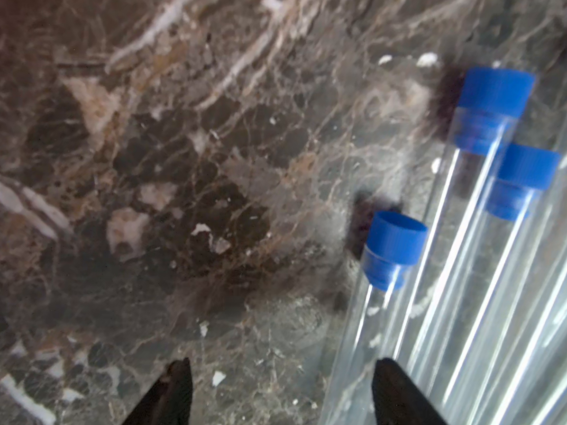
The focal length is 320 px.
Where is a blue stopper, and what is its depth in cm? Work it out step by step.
Position in the image: (397, 235)
Edges: (365, 243), (417, 260)
Span in the image = sqrt((417 - 365)**2 + (260 - 243)**2) = 55 px
Physical span ~ 1.5 cm
Distance = focal length * physical span / span in the image = 320 * 1.5 / 55 = 8.7 cm
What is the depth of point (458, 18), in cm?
8.8
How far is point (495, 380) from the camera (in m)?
0.121
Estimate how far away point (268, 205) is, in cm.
9.9
